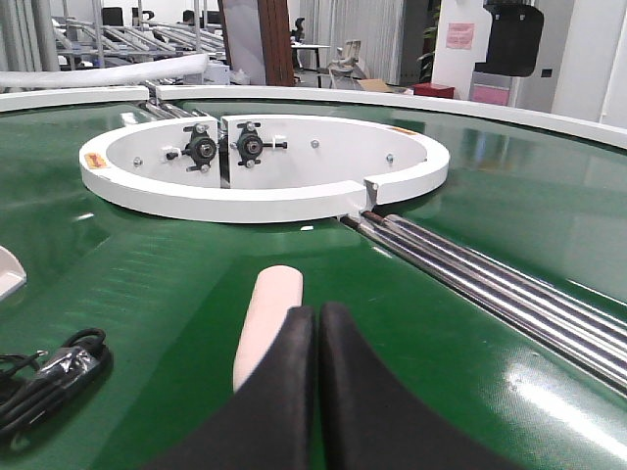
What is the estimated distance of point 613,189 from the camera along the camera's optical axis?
841 millimetres

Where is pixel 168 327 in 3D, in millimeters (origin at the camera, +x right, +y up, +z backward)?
(-124, -94, -418)

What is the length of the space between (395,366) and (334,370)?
11.98 inches

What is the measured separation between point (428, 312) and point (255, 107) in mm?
1198

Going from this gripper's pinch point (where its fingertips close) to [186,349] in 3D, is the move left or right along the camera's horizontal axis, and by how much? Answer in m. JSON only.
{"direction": "left", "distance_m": 0.102}

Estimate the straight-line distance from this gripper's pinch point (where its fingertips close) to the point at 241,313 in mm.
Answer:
331

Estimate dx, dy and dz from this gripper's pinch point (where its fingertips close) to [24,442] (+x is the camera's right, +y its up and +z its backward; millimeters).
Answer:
(-179, -109, -183)

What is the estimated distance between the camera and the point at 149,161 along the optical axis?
96.7 cm

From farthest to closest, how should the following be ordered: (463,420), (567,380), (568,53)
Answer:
(568,53), (567,380), (463,420)

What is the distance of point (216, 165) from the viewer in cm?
109.6

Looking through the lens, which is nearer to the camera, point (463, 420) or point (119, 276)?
point (463, 420)

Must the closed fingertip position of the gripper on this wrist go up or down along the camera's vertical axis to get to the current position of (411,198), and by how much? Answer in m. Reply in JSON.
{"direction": "up", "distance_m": 0.063}

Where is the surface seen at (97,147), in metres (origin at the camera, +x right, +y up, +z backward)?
(-0.355, 0.118, -0.804)

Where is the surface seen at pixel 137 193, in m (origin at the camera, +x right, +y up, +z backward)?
(-0.228, 0.033, -0.633)

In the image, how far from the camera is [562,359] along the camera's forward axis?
1.293 feet

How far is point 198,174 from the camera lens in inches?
42.40

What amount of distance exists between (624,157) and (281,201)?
84.4 cm

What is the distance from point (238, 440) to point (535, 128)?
1.439 meters

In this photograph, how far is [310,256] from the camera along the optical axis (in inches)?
21.77

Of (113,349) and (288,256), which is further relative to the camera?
(288,256)

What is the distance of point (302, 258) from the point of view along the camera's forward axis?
1.787 feet

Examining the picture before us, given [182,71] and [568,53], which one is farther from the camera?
[568,53]

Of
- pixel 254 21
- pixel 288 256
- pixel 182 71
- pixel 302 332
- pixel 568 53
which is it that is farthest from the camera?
pixel 568 53

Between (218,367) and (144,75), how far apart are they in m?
1.739

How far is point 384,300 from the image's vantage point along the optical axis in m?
0.470

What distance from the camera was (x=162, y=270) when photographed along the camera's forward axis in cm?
50.8

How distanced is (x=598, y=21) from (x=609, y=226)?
3080mm
